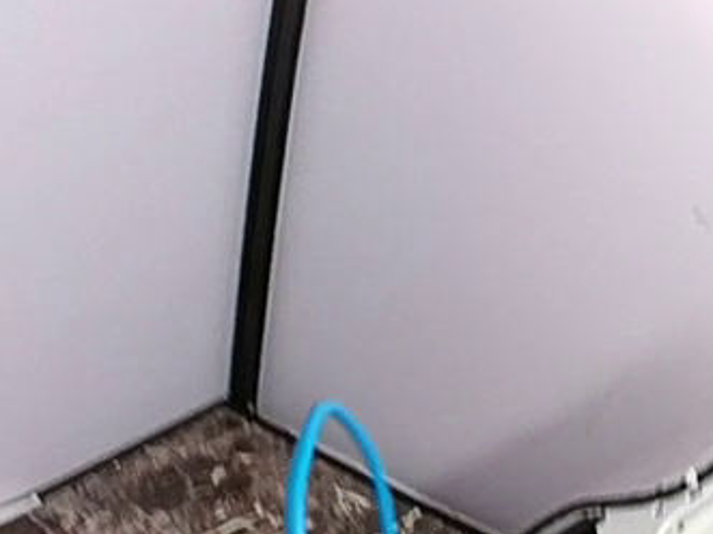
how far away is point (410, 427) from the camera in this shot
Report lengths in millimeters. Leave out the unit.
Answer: 880
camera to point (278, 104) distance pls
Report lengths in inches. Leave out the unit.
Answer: 34.1
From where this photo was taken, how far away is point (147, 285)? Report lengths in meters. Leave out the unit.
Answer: 0.811
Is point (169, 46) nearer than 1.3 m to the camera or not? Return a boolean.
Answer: true
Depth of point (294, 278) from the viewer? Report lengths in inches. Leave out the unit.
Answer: 36.9
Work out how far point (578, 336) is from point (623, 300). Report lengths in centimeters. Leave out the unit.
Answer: 6.4
